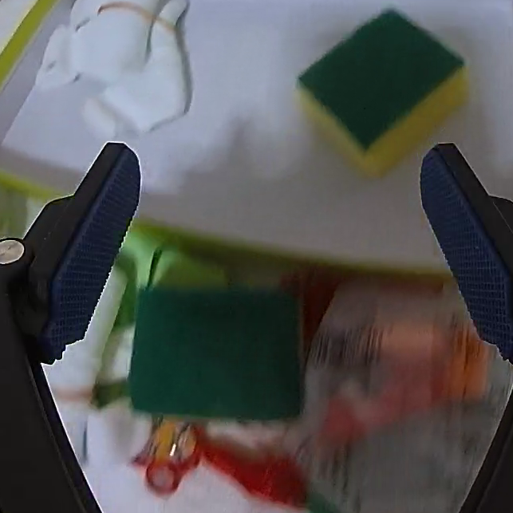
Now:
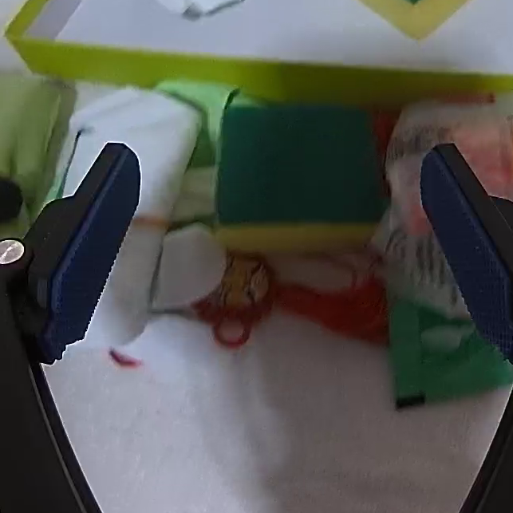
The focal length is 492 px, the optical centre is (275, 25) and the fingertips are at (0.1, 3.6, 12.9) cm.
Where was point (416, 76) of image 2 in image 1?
[355, 262]
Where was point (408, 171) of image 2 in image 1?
[325, 382]
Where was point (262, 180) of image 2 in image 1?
[176, 371]
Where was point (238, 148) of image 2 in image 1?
[153, 336]
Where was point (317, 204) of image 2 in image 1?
[230, 401]
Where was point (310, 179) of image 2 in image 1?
[225, 374]
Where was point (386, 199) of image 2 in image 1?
[303, 400]
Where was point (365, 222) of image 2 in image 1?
[278, 418]
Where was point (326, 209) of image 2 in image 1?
[239, 406]
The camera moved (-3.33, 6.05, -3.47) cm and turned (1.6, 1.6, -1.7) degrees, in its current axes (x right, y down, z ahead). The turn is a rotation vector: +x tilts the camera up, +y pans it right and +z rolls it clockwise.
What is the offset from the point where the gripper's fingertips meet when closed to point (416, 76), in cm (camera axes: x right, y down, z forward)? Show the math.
Same point in image 1: (355, 262)
Lens distortion: too large to triangulate
Estimated depth ~ 17.3 cm
Right of the camera ~ 5.1 cm
Down from the camera ~ 1.9 cm
Offset = (right, down, depth) - fingertips = (5.1, 1.9, 17.3) - (0.1, 3.6, 12.9) = (5.0, -1.7, 4.4) cm
Between the fingers? no
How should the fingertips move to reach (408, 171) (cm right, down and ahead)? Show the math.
Same point in image 1: (325, 382)
Lens distortion: too large to triangulate
Estimated depth ~ 14.8 cm
Right of the camera ~ 4.2 cm
Down from the camera ~ 4.7 cm
Offset = (right, down, depth) - fingertips = (4.2, 4.7, 14.8) - (0.1, 3.6, 12.9) = (4.1, 1.1, 1.9) cm
Between the fingers? no
